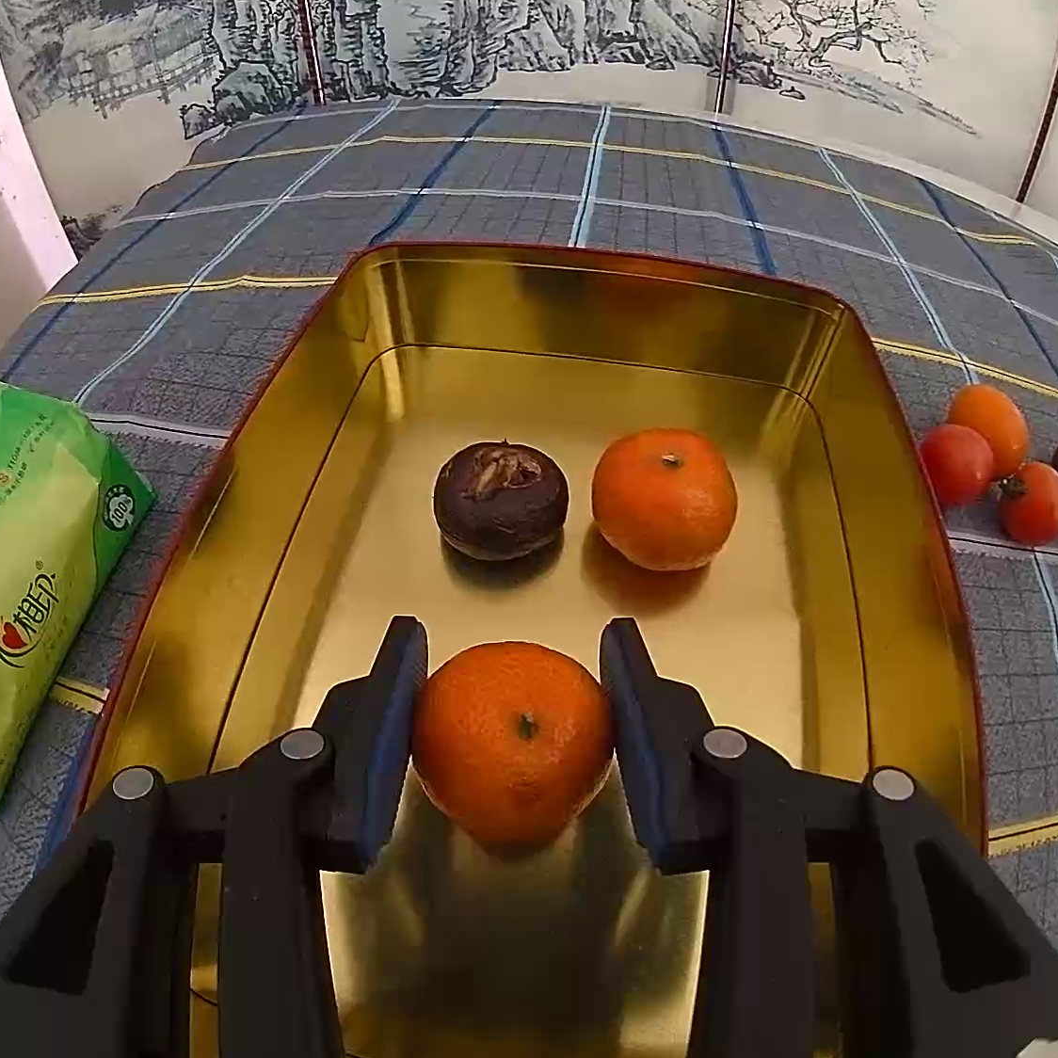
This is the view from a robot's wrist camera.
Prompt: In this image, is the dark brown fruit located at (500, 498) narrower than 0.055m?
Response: Yes.

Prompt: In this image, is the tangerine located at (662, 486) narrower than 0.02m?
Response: No.

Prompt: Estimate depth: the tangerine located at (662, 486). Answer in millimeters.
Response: Maybe 143mm.

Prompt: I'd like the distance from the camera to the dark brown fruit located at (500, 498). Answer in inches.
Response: Estimated at 6.1in.

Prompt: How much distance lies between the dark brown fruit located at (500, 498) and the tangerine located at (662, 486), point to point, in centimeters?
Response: Approximately 4.3cm.

